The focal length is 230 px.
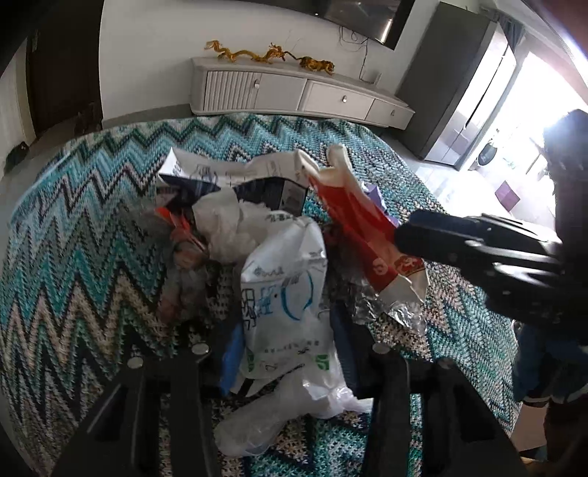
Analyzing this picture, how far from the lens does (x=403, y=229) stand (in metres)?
0.119

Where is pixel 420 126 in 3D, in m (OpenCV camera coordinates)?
(1.189, -1.108, 1.600)

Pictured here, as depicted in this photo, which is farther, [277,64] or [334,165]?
[277,64]

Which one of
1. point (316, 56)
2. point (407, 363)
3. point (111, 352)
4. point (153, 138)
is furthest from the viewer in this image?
point (316, 56)

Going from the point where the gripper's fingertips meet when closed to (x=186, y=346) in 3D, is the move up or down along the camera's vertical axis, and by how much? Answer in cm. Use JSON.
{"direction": "down", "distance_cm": 2.7}

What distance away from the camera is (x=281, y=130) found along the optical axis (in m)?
0.302

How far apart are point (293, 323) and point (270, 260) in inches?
1.24

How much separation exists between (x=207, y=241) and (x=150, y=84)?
4.709 ft

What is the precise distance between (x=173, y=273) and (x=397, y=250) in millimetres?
137

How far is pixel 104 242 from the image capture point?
0.449 feet

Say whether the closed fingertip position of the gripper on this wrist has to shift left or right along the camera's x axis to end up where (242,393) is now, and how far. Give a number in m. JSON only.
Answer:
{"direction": "left", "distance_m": 0.027}

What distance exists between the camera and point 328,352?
100 mm

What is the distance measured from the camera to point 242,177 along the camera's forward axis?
0.578 ft

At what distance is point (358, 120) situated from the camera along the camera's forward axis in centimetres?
148.4

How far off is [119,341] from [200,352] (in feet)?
0.287

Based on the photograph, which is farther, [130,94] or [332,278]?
[130,94]

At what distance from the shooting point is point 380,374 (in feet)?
0.215

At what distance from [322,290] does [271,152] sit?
208mm

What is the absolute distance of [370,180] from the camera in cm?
28.3

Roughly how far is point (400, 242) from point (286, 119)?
29.4 centimetres

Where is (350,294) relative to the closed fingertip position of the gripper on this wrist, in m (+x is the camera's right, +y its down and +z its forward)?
(0.044, 0.000, 0.032)

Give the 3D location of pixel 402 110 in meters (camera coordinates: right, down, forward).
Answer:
(0.971, -1.187, 1.521)

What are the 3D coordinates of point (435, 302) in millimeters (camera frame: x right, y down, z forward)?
(147, 57, 191)

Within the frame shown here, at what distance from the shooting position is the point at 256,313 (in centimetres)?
10.1

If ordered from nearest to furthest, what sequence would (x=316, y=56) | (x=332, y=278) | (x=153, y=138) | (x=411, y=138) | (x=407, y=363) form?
1. (x=407, y=363)
2. (x=332, y=278)
3. (x=153, y=138)
4. (x=316, y=56)
5. (x=411, y=138)

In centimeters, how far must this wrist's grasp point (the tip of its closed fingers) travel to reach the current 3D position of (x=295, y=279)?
3.3

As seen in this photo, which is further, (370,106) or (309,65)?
(370,106)
